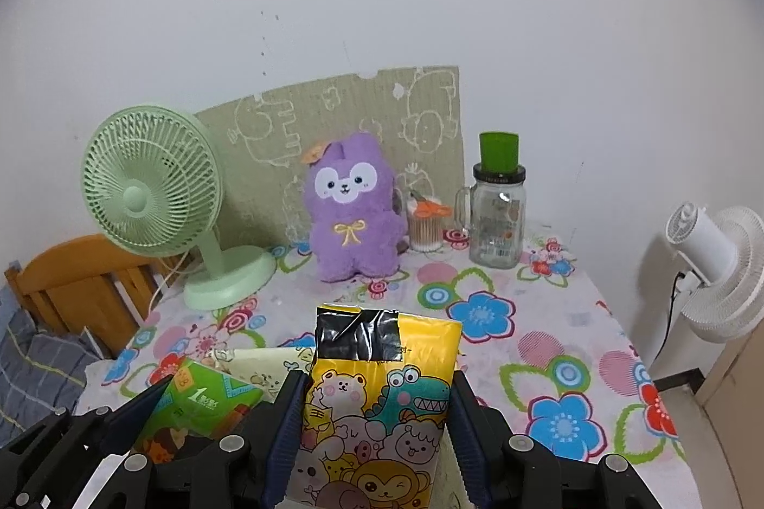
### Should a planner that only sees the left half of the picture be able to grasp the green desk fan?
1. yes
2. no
1

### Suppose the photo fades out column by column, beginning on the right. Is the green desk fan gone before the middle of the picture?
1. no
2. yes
1

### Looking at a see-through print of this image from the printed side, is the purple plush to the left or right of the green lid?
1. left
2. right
1

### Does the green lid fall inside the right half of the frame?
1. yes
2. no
1

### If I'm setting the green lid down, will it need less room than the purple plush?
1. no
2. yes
2

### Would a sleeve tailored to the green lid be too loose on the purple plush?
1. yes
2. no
2

